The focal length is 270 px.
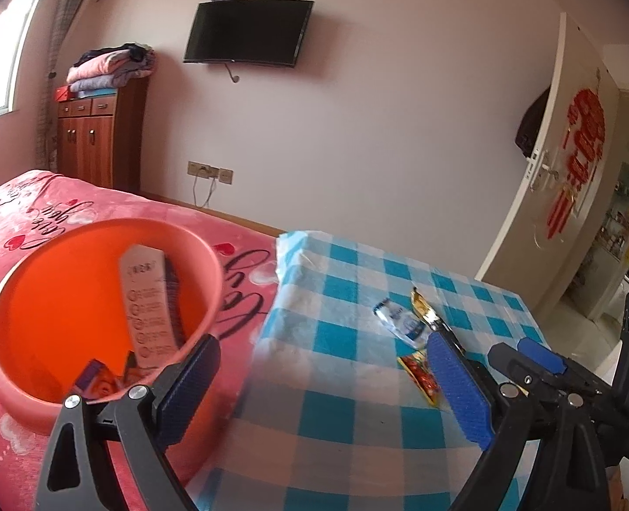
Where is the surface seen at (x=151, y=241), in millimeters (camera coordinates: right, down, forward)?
(-165, -14, 236)

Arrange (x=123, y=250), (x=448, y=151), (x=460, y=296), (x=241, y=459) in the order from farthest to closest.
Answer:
1. (x=448, y=151)
2. (x=460, y=296)
3. (x=123, y=250)
4. (x=241, y=459)

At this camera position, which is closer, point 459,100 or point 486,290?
point 486,290

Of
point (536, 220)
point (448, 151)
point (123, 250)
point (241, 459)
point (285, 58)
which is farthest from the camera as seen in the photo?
point (448, 151)

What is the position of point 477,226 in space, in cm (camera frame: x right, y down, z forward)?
(101.0, -18.4, 143.6)

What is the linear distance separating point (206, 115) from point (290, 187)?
72.2 cm

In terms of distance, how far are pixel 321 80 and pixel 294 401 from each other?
146.3 cm

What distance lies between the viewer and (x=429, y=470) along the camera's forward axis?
19.3cm

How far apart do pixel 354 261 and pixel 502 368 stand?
38.7cm

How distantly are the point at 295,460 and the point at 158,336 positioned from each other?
6.78 inches

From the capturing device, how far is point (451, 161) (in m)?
1.296

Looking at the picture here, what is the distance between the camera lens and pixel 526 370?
0.114 metres

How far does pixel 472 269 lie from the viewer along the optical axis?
1.580 m

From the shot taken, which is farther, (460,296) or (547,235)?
(547,235)

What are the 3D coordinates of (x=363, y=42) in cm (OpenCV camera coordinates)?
(24.9, -112.9, 107.1)

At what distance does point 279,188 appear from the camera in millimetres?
1569

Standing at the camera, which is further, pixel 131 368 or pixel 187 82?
pixel 187 82

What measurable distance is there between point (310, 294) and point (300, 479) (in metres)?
0.264

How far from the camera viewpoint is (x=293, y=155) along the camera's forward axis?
145.9 centimetres

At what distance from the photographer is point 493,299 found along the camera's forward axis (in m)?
0.520

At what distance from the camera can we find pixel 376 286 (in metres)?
0.457

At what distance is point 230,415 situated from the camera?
8.70 inches

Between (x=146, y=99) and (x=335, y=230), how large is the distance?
5.411 ft
